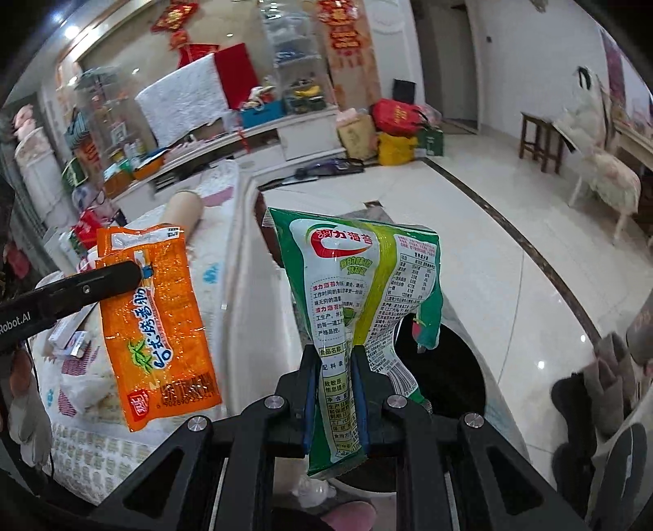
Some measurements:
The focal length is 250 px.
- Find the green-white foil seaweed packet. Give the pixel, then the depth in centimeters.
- (x=359, y=278), 11.6 centimetres
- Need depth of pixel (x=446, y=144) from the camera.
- 200.4 centimetres
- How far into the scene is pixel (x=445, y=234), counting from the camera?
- 105.2 centimetres
